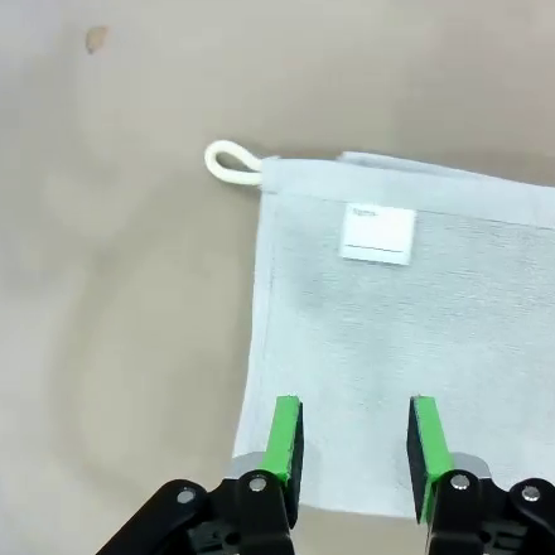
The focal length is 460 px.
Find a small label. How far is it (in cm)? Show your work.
Location: (377, 232)
Edges: (343, 229), (412, 237)
Size in the image = √((412 - 343)² + (237 - 229)²) = 69 px
Actual size ≈ 3.2 cm
Depth = focal length × actual size / size in the image = 460 × 3.2 / 69 = 21.3 cm
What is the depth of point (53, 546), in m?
0.286
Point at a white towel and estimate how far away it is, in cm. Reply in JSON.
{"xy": [498, 322], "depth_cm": 21.0}
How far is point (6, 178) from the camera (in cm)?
23.3
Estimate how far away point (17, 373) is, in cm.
25.7
